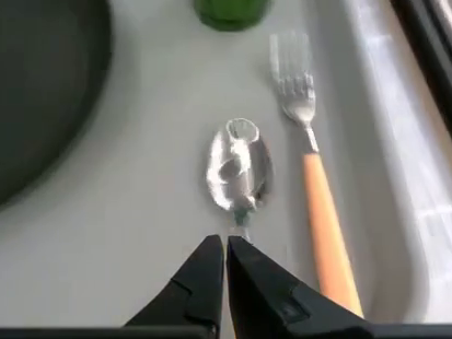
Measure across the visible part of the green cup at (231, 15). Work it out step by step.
Physical span ≈ 4.6 cm
Endpoints: (199, 15), (263, 15)
Span in pixels = 263 − 199 = 64 px
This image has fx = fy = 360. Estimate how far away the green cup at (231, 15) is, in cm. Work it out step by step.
Depth = focal length × physical span / span in pixels = 360 × 4.6 / 64 = 25.9 cm
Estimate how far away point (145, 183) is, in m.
0.244
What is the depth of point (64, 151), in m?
0.239
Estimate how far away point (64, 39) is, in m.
0.267
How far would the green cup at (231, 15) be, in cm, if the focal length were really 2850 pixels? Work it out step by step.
Depth = focal length × physical span / span in pixels = 2850 × 4.6 / 64 = 204.8 cm
